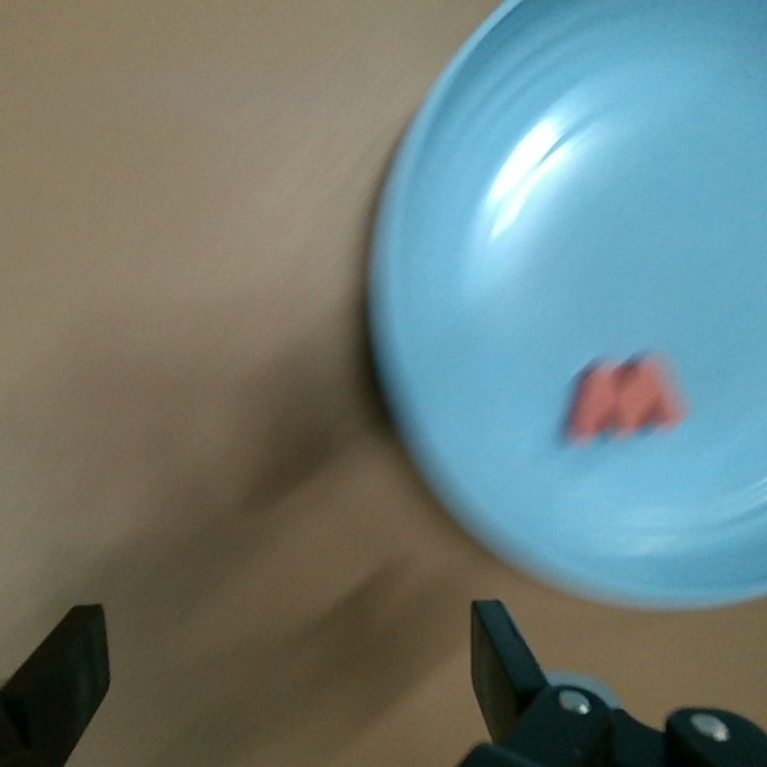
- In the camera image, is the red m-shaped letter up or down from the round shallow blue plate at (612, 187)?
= down
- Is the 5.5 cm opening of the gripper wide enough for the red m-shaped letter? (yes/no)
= Yes
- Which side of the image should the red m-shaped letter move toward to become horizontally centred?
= left
